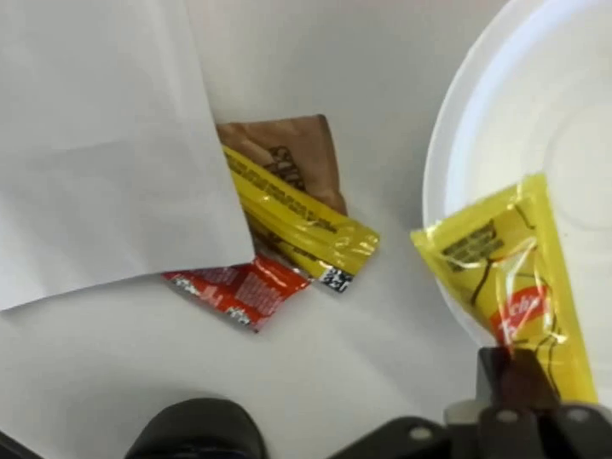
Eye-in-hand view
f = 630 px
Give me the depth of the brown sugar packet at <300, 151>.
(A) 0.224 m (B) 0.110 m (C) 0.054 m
A
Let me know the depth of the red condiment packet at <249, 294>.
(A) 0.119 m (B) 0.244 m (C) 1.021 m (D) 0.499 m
B
